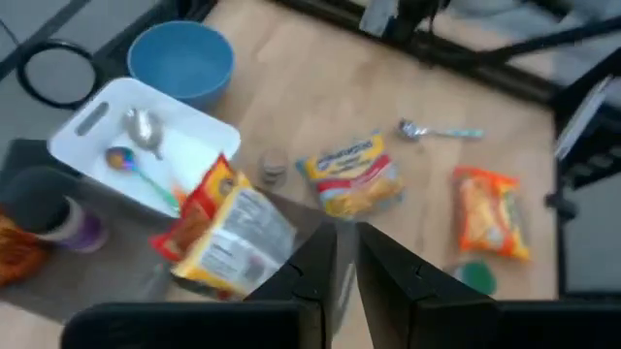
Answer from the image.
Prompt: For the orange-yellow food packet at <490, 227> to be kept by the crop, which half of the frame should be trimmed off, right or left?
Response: left

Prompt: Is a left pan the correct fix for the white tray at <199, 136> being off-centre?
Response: yes

